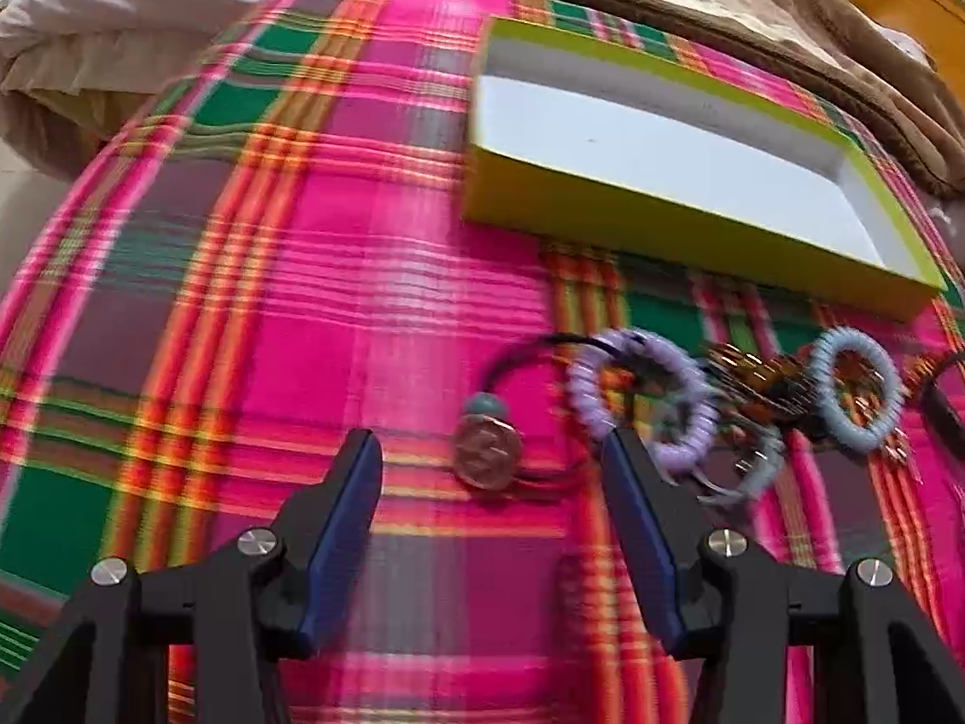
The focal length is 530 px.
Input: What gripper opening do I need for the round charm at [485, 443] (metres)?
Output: 0.018 metres
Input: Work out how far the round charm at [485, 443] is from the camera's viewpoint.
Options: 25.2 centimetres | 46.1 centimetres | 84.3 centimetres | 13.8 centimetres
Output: 13.8 centimetres
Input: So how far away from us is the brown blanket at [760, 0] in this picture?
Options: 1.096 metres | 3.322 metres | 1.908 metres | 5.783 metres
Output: 1.096 metres
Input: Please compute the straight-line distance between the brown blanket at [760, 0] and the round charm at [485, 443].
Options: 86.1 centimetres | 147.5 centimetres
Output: 147.5 centimetres
